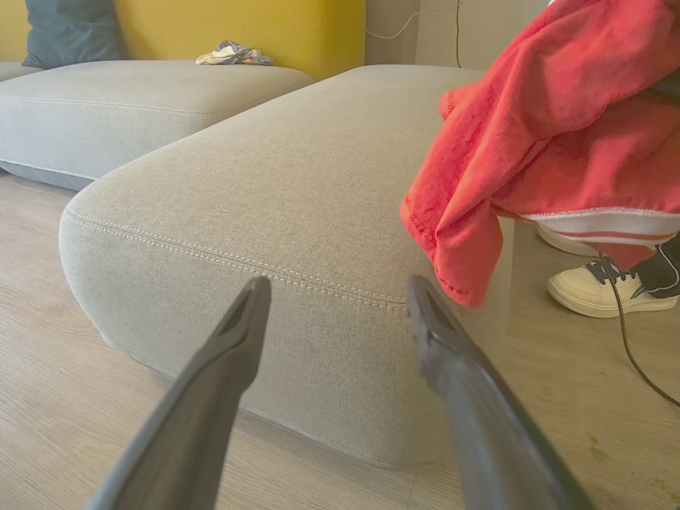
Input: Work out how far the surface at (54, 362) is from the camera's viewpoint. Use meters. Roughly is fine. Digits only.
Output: 0.65
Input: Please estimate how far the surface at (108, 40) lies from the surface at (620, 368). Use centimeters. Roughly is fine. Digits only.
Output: 189
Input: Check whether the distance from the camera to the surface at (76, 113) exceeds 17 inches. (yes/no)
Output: Yes.
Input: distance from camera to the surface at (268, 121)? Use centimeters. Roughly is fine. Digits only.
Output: 57
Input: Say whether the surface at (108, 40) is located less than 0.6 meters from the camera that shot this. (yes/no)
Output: No.
